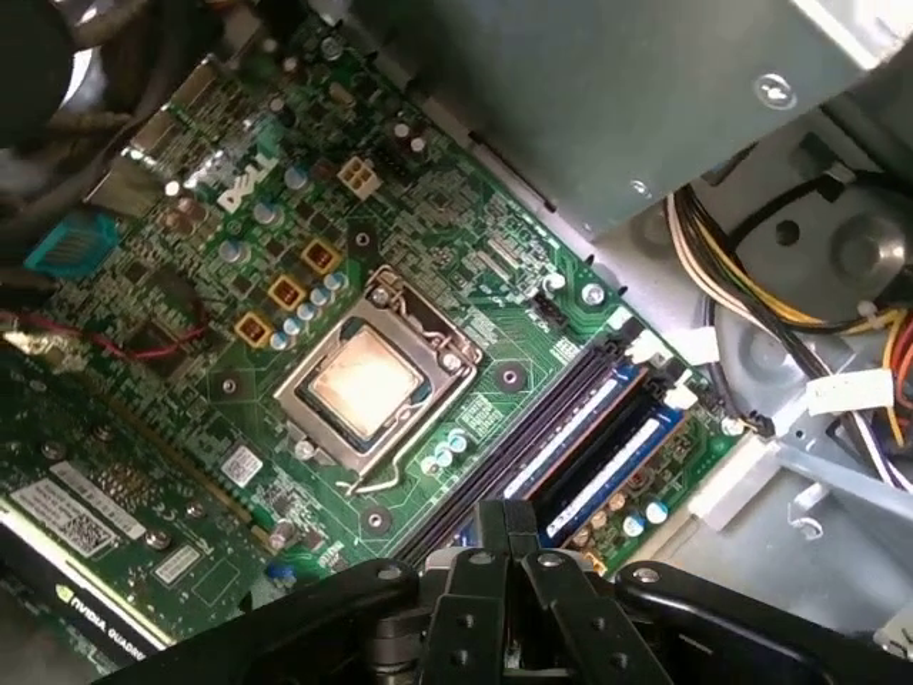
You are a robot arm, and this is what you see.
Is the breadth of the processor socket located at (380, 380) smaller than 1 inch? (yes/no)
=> No
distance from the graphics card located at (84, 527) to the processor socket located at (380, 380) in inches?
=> Somewhere around 3.9 inches.
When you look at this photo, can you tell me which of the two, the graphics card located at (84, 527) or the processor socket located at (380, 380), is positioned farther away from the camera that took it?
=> The more distant is the processor socket.
